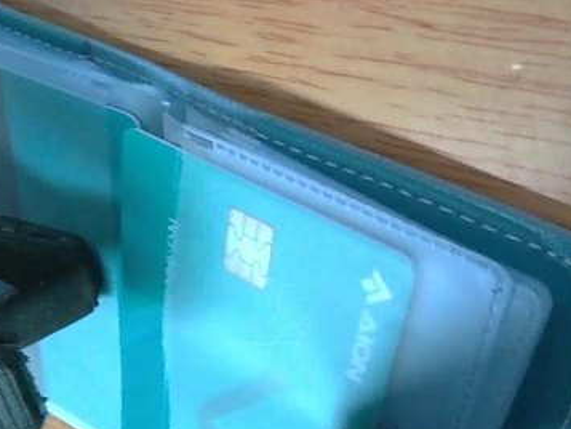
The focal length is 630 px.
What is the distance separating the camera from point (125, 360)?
0.131 metres

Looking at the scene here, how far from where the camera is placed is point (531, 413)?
0.079 metres

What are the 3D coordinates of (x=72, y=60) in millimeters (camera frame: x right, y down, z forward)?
(-37, -27, 117)

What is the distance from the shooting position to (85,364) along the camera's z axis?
14.5cm

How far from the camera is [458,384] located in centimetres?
8.0

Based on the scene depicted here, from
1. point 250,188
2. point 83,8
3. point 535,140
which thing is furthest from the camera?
point 83,8

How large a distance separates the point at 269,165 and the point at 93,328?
0.068 m

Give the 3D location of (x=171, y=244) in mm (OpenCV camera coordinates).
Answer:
(-19, 5, 108)

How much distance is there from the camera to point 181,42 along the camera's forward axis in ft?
0.348

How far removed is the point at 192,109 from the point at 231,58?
10 millimetres

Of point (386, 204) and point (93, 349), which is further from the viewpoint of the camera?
point (93, 349)

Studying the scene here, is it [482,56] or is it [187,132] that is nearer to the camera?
[482,56]

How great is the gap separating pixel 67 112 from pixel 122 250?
0.086 ft

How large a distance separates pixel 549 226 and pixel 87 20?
90 millimetres

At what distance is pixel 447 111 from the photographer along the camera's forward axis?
79 mm

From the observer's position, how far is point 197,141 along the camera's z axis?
9.8 cm

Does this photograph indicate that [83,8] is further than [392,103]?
Yes

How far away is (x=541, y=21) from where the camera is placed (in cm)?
6.8

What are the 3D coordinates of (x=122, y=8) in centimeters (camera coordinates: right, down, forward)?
(-2.8, -3.5, 11.3)

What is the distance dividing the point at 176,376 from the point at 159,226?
0.030 m

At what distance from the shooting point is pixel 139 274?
118mm

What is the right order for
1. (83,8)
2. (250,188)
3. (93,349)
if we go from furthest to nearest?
(93,349), (83,8), (250,188)
